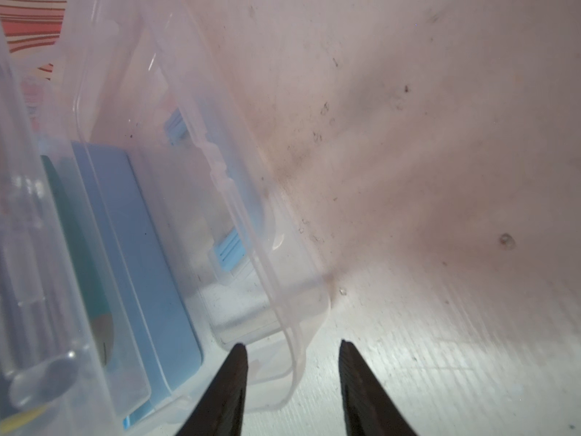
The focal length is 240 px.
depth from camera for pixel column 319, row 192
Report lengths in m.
0.143
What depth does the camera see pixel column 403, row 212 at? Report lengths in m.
0.118
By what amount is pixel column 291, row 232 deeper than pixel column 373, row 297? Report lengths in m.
0.026
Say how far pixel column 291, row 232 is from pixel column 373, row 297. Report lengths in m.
0.060
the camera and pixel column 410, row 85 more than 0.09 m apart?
yes
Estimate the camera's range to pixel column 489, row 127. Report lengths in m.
0.097
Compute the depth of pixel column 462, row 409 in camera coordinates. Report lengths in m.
0.113
